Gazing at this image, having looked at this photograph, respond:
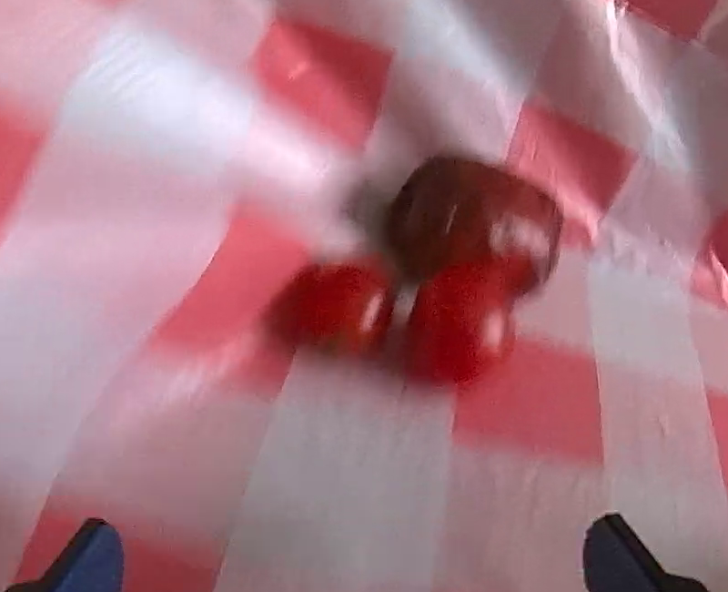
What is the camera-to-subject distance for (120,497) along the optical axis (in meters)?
0.144

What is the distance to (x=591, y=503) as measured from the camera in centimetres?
16.5

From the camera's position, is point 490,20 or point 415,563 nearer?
point 415,563

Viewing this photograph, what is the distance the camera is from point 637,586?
3.13 inches

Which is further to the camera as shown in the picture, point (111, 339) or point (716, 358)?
point (716, 358)

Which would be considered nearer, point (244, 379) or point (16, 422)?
point (16, 422)

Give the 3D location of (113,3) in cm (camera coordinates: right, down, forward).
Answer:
(-8.1, -9.9, 15.4)

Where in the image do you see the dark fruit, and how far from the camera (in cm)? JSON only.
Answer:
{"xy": [468, 219], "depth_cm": 19.2}

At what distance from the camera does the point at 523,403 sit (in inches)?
7.55

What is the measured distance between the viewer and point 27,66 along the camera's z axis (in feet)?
0.422

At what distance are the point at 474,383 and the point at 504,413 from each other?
15 mm

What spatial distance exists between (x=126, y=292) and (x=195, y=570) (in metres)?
0.077

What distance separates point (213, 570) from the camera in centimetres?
13.4

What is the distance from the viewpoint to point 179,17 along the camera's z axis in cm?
17.6

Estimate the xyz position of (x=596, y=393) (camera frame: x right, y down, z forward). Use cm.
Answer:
(9.0, 3.6, 20.0)

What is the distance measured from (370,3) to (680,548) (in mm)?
234

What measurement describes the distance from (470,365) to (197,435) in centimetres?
9.0

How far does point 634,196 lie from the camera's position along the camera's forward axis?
23.6 cm
